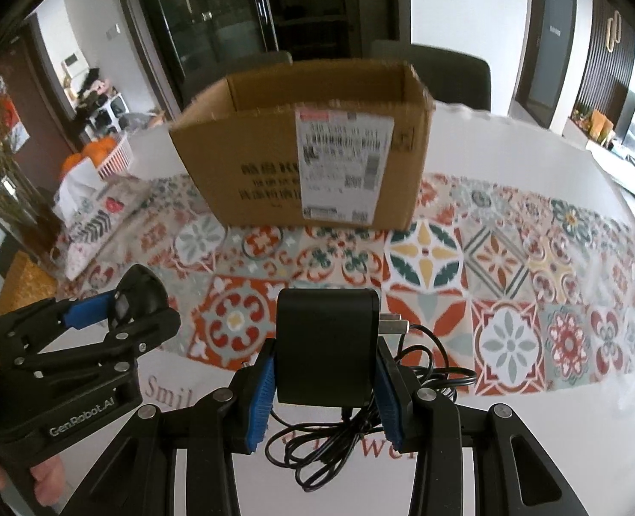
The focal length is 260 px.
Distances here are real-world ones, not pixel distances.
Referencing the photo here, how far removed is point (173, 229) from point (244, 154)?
19.1cm

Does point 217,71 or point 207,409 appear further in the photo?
point 217,71

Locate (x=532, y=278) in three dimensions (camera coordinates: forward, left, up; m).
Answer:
(0.231, -0.249, -0.019)

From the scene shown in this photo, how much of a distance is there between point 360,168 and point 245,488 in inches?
11.88

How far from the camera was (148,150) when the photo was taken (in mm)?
538

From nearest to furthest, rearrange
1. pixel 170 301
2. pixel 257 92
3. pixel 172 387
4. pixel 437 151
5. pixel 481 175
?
pixel 172 387 → pixel 170 301 → pixel 257 92 → pixel 481 175 → pixel 437 151

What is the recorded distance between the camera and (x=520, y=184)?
0.318 meters

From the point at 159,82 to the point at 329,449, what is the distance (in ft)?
6.597

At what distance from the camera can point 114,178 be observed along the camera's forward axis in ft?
1.194

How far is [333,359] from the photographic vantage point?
3.90 inches

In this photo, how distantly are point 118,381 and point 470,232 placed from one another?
1.113 ft

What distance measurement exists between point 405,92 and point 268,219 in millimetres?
228

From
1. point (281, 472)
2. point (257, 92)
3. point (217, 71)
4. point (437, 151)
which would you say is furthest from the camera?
point (217, 71)

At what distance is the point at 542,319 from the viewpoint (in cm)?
20.3

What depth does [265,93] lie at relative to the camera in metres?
0.298

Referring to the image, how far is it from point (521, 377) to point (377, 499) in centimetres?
17.4

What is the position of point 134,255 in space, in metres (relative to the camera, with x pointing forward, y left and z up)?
(0.329, 0.276, 0.010)

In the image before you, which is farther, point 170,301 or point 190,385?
point 170,301

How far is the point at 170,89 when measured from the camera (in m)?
1.337

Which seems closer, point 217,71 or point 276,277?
point 276,277

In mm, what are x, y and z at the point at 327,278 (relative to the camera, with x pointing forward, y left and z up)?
(265, -11, -21)

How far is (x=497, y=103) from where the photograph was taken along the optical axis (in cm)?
104.6

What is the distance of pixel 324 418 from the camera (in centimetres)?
19.0
